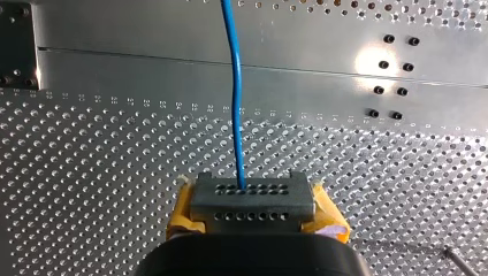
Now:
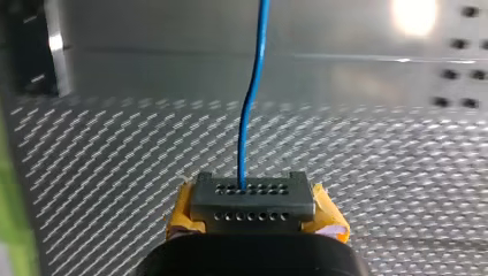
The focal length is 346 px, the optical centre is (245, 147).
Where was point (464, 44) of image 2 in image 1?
[387, 65]
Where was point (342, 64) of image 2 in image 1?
[291, 76]
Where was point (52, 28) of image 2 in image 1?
[39, 27]
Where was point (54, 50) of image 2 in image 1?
[39, 46]
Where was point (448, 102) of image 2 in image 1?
[379, 114]
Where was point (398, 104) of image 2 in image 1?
[338, 113]
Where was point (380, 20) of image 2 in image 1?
[322, 41]
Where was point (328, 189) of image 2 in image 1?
hidden
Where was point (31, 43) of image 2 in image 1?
[19, 39]
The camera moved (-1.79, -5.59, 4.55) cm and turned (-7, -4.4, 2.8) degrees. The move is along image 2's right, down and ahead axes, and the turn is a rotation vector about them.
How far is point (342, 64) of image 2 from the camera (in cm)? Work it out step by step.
Same point in image 1: (291, 76)
Lens distortion: small
Without the rotation = (291, 76) rotated by (7, 4.4, -2.8) degrees = (316, 26)
Shift in y = 26 - 64 = -38 px
Pixels from centre = 26 - 147 = -121 px
Depth = (focal length * move down - pixels from centre * move ahead) / shift = (346 * (-5.59) - (-121) * 4.55) / (-38) = (-1934.14 - (-550.55)) / (-38) = -1383.59 / (-38) = 36.4 cm
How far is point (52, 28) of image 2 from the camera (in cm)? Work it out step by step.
Same point in image 1: (39, 27)
Lens distortion: small
Without the rotation = (39, 27) rotated by (7, 4.4, -2.8) degrees = (58, -6)
Shift in y = -6 - 28 = -34 px
Pixels from centre = -6 - 147 = -153 px
Depth = (focal length * move down - pixels from centre * move ahead) / shift = (346 * (-5.59) - (-153) * 4.55) / (-34) = (-1934.14 - (-696.15)) / (-34) = -1237.99 / (-34) = 36.4 cm
